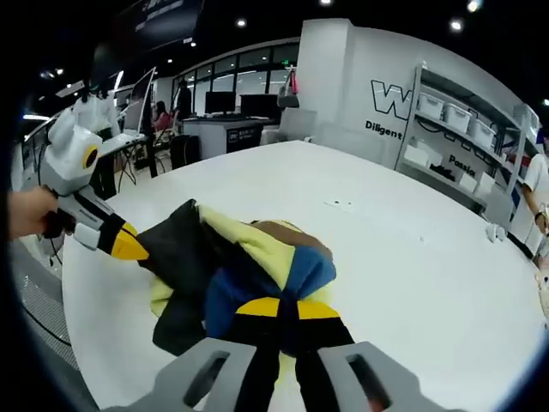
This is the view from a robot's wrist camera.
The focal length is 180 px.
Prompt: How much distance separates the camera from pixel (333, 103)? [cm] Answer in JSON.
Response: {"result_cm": 199.8}

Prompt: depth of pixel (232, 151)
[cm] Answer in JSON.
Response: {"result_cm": 204.9}

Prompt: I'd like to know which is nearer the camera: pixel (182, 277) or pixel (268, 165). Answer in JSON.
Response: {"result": "pixel (182, 277)"}

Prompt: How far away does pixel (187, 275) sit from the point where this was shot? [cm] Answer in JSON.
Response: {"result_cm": 16.4}

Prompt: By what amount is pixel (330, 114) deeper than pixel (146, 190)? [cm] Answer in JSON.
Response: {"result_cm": 170.5}

